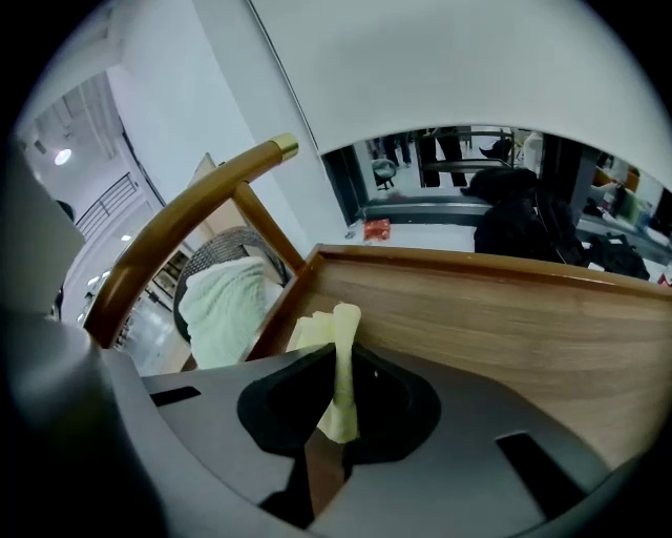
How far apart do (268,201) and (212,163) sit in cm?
35.2

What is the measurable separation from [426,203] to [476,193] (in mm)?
247

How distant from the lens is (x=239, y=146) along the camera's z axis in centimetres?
36.0

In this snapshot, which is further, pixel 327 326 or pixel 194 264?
pixel 194 264

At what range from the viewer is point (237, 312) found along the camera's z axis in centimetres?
39.0

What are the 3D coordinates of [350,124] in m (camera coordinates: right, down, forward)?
(0.023, -0.431, 0.385)

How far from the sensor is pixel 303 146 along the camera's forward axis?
0.46 metres

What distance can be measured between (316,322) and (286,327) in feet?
0.14

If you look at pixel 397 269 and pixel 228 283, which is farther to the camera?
pixel 228 283

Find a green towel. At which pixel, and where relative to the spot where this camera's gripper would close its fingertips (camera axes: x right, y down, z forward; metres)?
[226,299], offset (-0.356, 0.050, 0.319)

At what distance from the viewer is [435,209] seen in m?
0.57

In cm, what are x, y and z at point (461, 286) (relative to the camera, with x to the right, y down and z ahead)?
(9.2, 1.5, 10.5)

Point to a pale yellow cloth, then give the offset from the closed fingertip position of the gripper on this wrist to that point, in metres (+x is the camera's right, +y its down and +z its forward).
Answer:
(341, 353), offset (0.006, 0.005, -0.007)

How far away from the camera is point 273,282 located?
21.57 inches

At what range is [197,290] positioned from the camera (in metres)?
0.46

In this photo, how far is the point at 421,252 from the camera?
12.4 centimetres

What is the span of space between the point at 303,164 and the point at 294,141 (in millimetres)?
404

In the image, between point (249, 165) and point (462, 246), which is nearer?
point (249, 165)

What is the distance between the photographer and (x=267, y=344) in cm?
13.2
